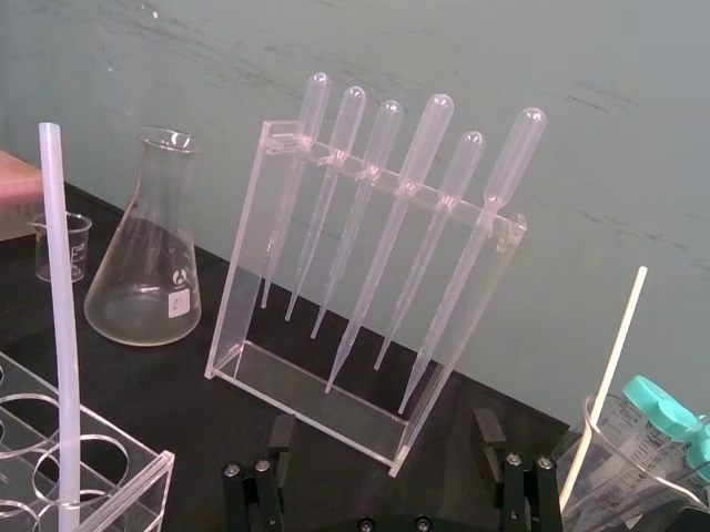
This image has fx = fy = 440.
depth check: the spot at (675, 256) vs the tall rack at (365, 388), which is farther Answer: The spot at (675, 256).
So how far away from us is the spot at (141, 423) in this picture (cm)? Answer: 26.8cm.
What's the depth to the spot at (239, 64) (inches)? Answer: 26.9in.
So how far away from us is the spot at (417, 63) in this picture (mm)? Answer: 597mm.
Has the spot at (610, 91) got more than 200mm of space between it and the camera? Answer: Yes.
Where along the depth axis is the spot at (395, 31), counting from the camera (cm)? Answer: 59.4cm.
